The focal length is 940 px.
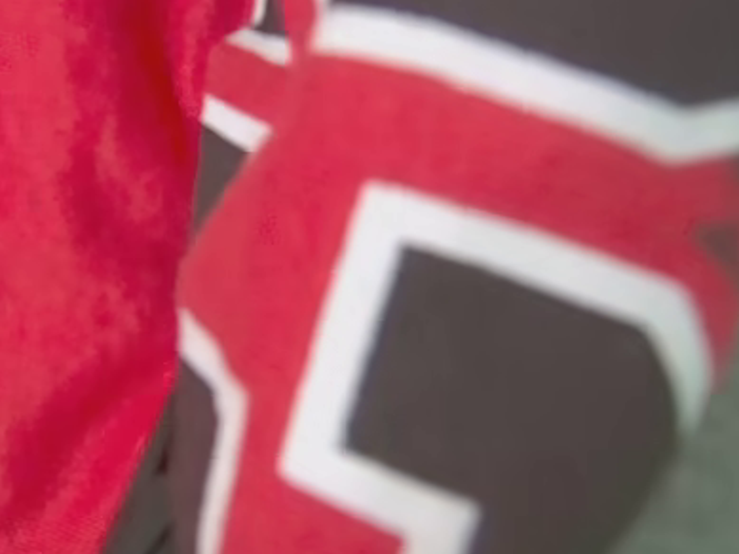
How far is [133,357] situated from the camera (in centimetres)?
11.0

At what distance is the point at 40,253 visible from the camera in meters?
0.11

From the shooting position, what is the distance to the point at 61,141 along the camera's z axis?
0.11m

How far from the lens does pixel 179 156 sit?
0.11 meters

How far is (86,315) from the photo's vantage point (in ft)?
0.36

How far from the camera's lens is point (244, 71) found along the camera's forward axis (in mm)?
103

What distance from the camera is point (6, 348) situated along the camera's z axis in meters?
0.11
